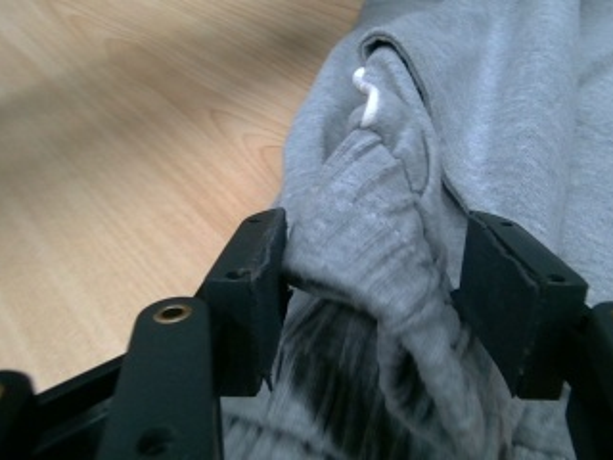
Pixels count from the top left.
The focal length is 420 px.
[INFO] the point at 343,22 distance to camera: 27.1 cm
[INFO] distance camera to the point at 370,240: 10.0 cm
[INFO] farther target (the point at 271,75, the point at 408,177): the point at 271,75
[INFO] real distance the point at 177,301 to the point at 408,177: 7.8 cm
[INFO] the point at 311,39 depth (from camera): 26.4 cm
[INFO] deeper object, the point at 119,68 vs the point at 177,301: the point at 119,68
